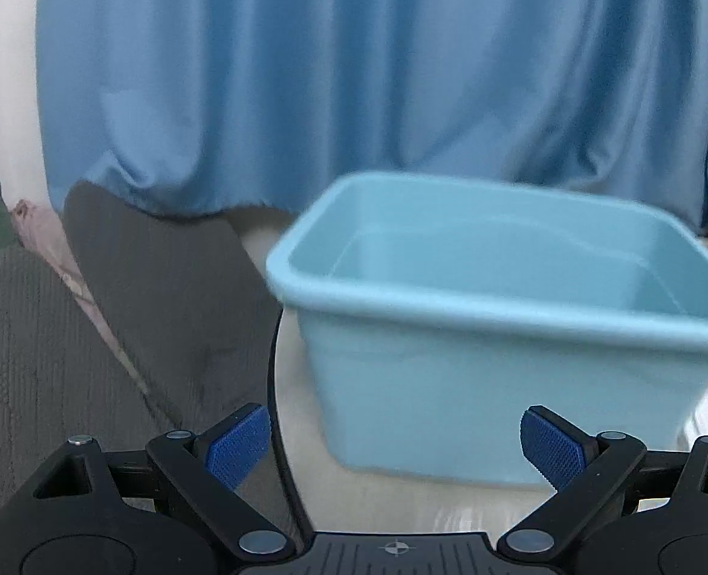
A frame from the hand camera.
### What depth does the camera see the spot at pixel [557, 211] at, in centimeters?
38.4

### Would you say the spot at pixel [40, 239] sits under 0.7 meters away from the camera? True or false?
False.

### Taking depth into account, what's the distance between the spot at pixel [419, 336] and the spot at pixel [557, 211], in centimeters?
23.0

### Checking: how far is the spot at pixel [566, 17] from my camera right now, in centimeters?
60.0

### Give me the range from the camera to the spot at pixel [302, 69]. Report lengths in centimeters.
78.0

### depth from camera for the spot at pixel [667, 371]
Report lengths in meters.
0.215

